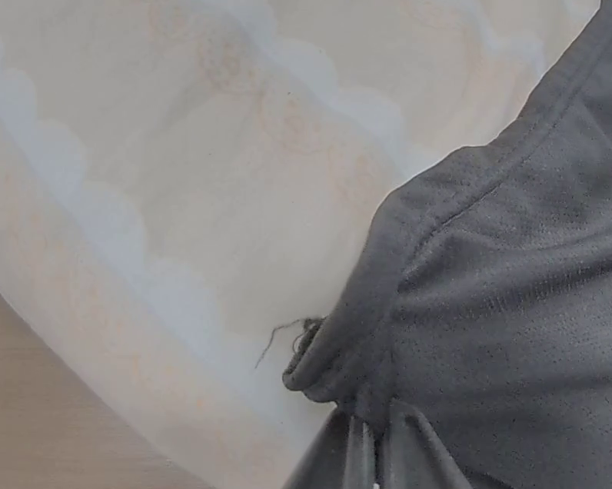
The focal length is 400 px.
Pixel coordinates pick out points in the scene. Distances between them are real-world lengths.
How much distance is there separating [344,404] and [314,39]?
0.372ft

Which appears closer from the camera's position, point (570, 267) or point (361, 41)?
point (570, 267)

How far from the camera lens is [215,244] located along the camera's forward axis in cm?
10.5

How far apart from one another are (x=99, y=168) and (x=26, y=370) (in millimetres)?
61

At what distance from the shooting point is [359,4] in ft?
0.437

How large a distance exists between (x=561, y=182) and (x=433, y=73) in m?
0.059

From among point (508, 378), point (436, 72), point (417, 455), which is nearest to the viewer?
point (417, 455)

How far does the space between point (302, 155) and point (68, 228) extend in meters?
0.068

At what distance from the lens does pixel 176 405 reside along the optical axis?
98 mm

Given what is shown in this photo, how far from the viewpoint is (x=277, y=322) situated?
0.333 feet

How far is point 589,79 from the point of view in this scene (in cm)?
13.4

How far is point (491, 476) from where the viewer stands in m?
0.101

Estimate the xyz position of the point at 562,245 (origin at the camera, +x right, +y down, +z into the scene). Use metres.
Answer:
(0.079, 0.002, 0.108)

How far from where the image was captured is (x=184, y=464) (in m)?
0.101

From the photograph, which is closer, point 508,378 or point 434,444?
point 434,444

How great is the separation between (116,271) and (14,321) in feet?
0.119

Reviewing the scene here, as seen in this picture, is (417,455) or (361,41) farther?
(361,41)

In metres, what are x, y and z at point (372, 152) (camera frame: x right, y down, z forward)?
(0.020, -0.027, 0.116)

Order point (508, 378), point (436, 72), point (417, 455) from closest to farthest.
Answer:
point (417, 455)
point (508, 378)
point (436, 72)

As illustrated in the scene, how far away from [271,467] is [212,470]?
0.053 feet

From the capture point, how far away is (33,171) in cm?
10.5

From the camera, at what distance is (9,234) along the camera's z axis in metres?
0.103

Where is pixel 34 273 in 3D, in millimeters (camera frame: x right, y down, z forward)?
(-75, 9, 102)
